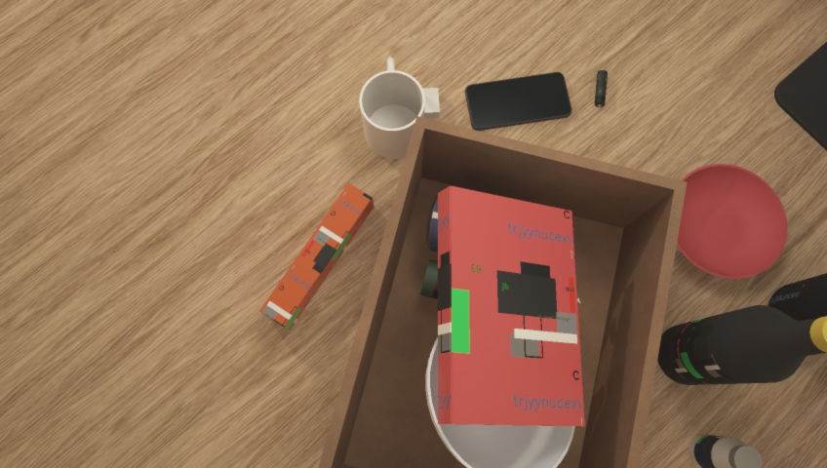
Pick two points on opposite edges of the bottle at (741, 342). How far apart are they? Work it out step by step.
Actual size: about 7.6 cm
Opposite edges: (741, 309), (743, 383)
Apparent size = sqrt((743 - 741)^2 + (383 - 309)^2) = 74 px
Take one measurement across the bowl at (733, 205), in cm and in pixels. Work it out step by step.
Actual size: about 15.0 cm
Opposite edges: (728, 278), (737, 165)
Apparent size = sqrt((737 - 728)^2 + (278 - 165)^2) = 113 px
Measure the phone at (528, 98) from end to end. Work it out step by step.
Actual size: about 14.0 cm
Opposite edges: (468, 108), (567, 93)
Apparent size = sqrt((567 - 468)^2 + (108 - 93)^2) = 100 px
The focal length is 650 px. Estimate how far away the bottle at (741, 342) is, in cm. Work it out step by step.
Distance from the camera = focal length * actual size / apparent size = 650 * 7.6 / 74 = 66.8 cm
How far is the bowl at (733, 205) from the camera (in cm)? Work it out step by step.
Distance from the camera = focal length * actual size / apparent size = 650 * 15.0 / 113 = 86.3 cm
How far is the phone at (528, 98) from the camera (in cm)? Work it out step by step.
Distance from the camera = focal length * actual size / apparent size = 650 * 14.0 / 100 = 91.0 cm
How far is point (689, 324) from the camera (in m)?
0.76
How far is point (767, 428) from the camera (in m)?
0.80
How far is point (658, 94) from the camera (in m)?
0.90
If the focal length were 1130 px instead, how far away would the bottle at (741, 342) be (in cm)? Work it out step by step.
Distance from the camera = focal length * actual size / apparent size = 1130 * 7.6 / 74 = 116.1 cm
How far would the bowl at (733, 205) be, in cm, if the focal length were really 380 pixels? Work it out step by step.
Distance from the camera = focal length * actual size / apparent size = 380 * 15.0 / 113 = 50.4 cm
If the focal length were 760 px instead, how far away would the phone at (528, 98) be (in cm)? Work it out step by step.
Distance from the camera = focal length * actual size / apparent size = 760 * 14.0 / 100 = 106.4 cm
